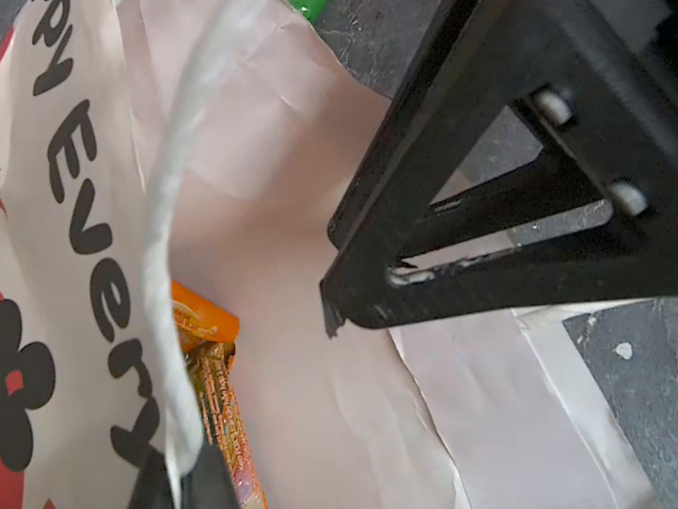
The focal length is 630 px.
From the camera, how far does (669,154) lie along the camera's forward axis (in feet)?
0.406

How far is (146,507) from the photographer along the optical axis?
82mm

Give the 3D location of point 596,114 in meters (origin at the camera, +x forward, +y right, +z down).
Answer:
(0.124, 0.044, -0.024)

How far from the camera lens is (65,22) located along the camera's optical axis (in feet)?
0.388

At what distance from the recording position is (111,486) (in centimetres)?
9.4

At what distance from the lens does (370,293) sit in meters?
0.156

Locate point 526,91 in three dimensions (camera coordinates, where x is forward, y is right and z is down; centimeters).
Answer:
(12.5, 3.3, -2.9)

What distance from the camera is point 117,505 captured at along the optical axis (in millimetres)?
93

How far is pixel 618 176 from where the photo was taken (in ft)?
0.428

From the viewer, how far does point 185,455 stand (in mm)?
89

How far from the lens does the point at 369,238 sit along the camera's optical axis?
5.88 inches

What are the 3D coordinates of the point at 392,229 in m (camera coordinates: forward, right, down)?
(0.147, 0.010, -0.006)
